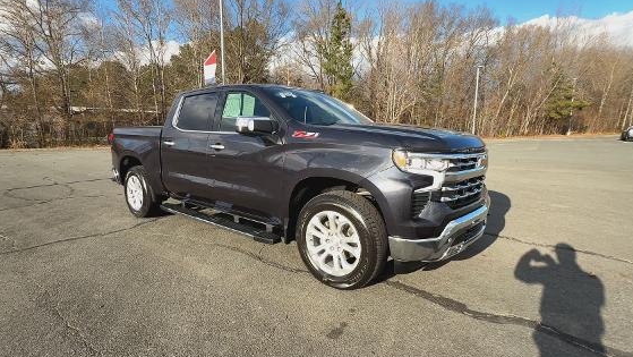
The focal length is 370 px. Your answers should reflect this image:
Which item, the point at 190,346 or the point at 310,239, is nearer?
the point at 190,346

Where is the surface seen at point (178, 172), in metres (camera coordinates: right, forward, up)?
(-1.83, 4.79, 0.08)

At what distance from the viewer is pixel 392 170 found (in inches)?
118

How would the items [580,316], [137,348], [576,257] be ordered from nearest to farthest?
[137,348] < [580,316] < [576,257]

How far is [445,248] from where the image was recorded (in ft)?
10.2

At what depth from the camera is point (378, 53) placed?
38.5 m

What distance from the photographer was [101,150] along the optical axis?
2165cm

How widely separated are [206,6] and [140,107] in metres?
11.0

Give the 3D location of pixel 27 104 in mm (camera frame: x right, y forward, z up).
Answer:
(-20183, 24940, 5144)

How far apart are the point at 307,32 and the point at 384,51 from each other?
29.8 ft

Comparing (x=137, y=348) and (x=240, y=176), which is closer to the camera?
(x=137, y=348)

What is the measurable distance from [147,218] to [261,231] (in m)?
2.71

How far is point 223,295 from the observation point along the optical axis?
3.23 meters

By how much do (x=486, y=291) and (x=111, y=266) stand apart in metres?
3.72

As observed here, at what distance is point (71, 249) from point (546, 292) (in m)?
5.06

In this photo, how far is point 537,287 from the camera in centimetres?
349

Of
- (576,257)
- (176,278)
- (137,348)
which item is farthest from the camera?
(576,257)

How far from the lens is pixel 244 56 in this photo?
35427 millimetres

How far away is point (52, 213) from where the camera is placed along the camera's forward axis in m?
5.95

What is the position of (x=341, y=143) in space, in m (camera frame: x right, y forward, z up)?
(0.22, 3.25, 0.31)

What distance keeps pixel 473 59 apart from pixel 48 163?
1823 inches

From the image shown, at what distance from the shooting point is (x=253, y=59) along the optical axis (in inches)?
1404

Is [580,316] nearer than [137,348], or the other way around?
[137,348]
